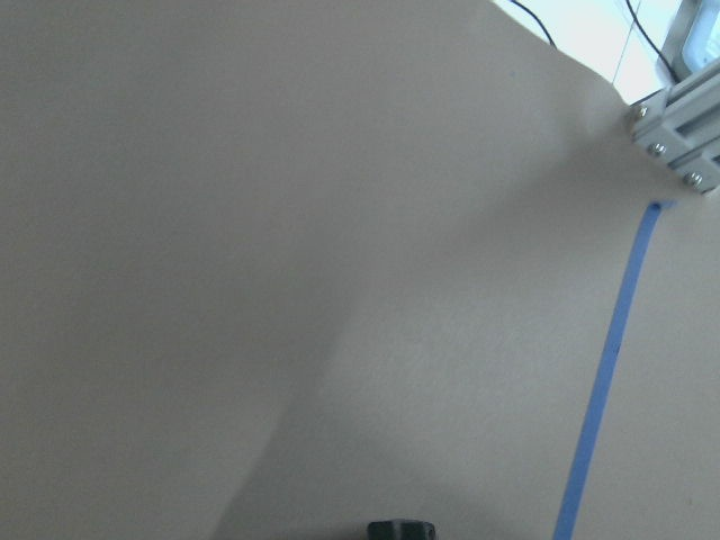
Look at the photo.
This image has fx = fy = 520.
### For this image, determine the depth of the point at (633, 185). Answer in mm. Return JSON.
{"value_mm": 334}

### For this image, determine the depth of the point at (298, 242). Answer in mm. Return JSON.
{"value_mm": 245}

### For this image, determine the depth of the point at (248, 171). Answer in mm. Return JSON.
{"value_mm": 246}

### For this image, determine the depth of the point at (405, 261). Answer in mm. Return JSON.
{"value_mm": 261}

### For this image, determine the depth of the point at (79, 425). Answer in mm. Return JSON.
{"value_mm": 193}

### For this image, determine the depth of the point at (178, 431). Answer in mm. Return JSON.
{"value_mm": 204}

